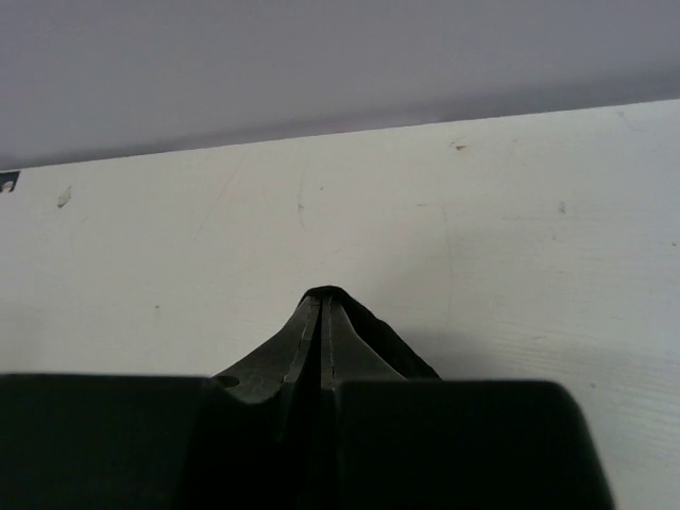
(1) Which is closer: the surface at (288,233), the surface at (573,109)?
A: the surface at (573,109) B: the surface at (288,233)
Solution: A: the surface at (573,109)
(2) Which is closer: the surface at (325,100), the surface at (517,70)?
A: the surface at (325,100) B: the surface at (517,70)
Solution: B: the surface at (517,70)
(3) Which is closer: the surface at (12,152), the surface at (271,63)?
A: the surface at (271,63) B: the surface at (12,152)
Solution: A: the surface at (271,63)
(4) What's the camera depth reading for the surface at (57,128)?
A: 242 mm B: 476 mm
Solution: B: 476 mm
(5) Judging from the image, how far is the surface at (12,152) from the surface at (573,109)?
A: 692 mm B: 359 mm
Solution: A: 692 mm
